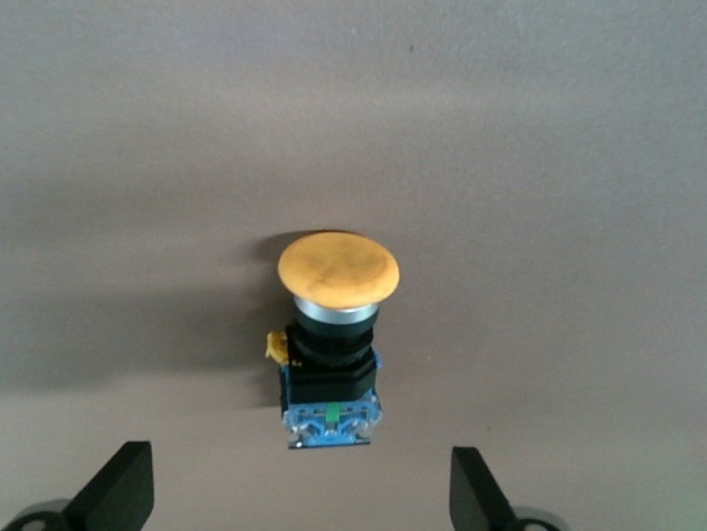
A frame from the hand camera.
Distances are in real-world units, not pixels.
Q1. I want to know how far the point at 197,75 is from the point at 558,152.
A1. Approx. 120 mm.

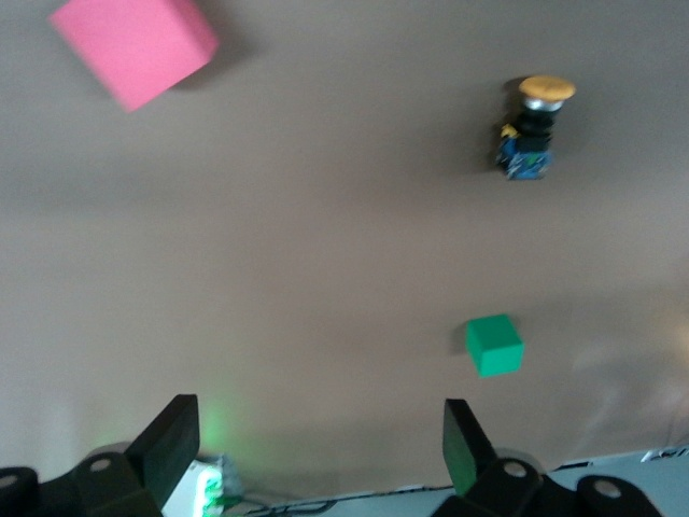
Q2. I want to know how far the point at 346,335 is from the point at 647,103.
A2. Approx. 372 mm.

